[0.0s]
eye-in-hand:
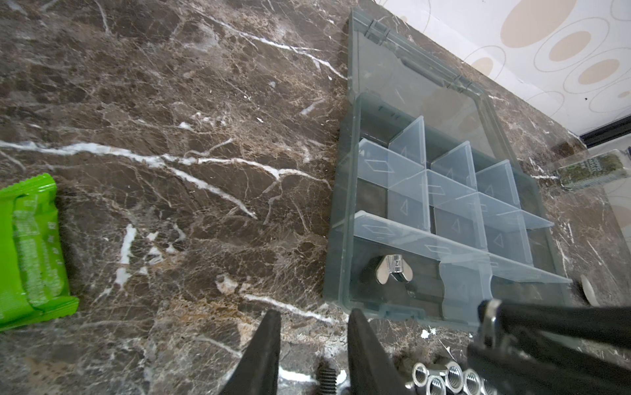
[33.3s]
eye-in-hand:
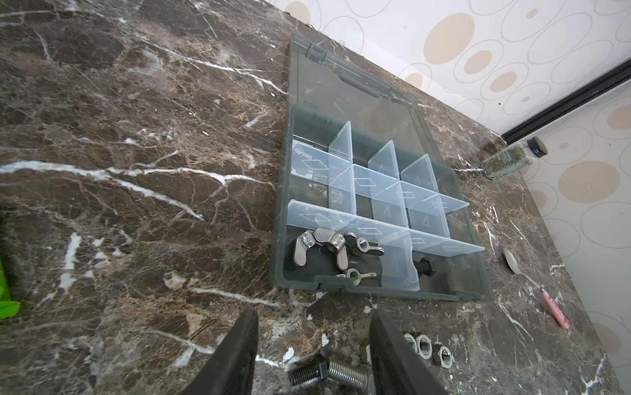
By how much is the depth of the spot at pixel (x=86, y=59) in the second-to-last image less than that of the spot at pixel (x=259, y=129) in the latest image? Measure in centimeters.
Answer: 10.7
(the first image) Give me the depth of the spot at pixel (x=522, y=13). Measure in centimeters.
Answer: 42.4
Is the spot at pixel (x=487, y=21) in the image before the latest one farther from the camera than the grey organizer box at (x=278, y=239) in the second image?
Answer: Yes.
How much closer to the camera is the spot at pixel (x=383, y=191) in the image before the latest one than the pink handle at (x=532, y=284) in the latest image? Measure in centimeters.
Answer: 17.4
